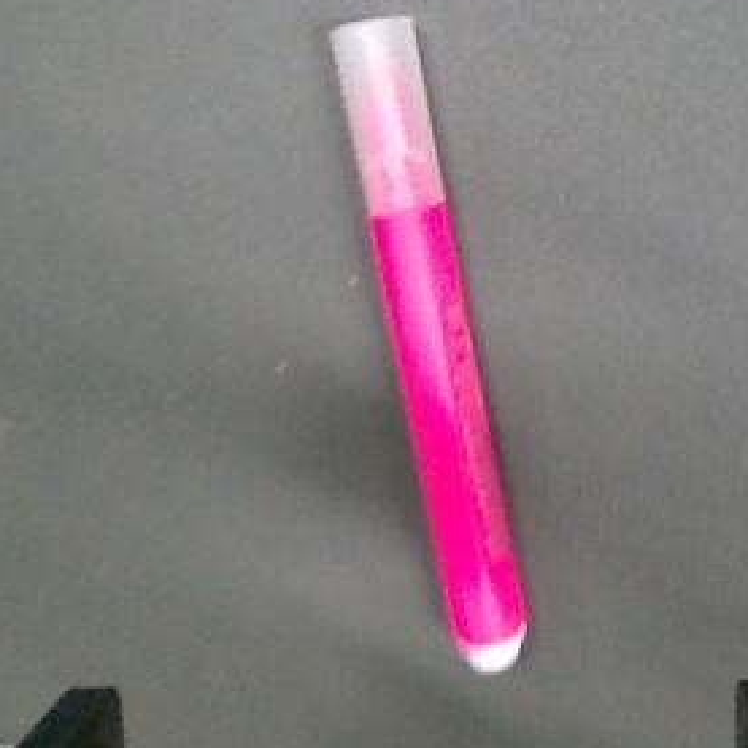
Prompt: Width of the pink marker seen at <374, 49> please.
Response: Approximately 1.6 cm.

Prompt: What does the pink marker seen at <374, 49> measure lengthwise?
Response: Looks like 13.5 cm.

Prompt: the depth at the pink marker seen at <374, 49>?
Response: The depth is 19.6 cm.

